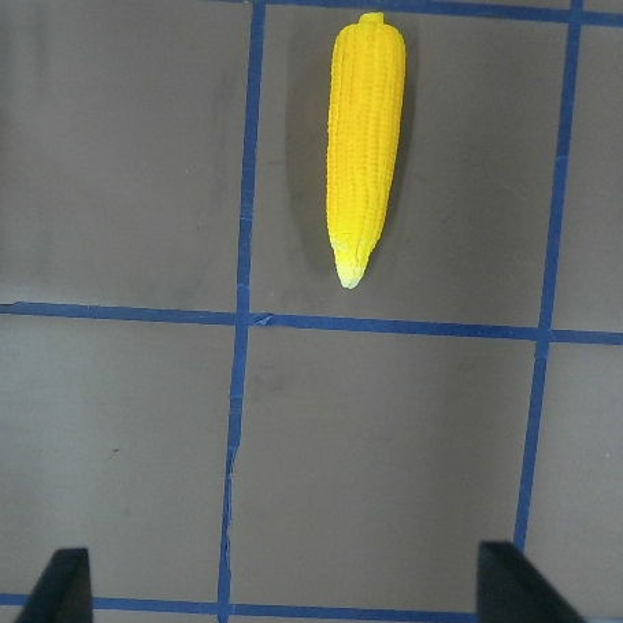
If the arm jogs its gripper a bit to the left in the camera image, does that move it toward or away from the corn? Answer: away from
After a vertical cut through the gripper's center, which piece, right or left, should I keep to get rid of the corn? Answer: left
